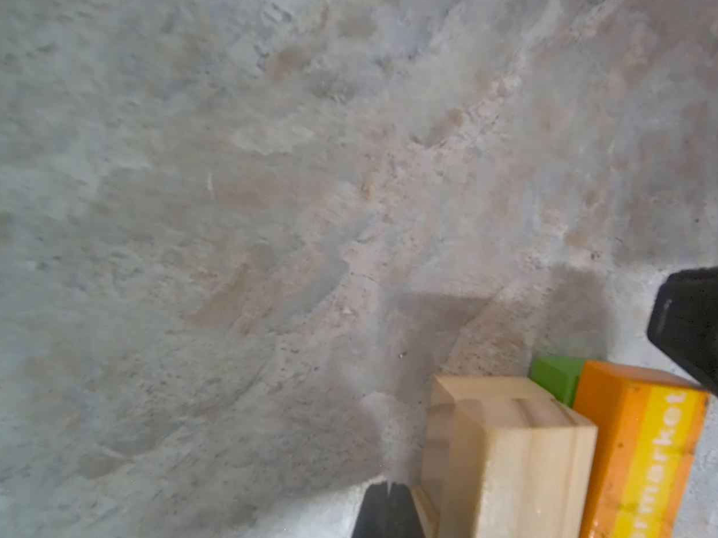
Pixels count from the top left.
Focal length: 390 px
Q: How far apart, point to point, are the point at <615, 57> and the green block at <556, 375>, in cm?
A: 8.5 cm
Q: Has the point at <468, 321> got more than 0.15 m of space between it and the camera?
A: No
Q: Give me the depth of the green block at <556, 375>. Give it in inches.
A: 4.0 in
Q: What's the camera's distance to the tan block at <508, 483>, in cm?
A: 7.9 cm
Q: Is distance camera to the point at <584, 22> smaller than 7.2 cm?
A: No
